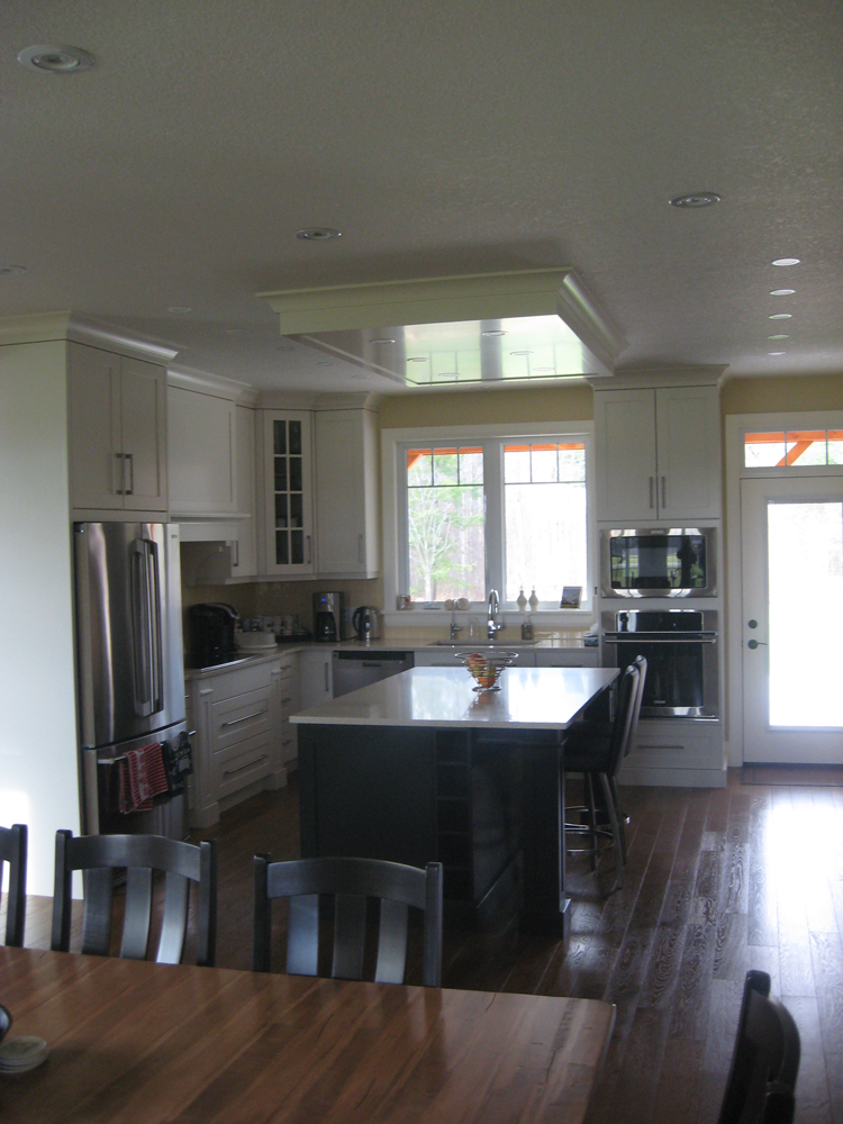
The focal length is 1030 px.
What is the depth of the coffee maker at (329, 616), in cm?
739.1
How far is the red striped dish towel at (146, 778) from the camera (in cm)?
478.9
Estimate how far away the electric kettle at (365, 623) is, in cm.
741.0
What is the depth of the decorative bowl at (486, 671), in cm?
467.6
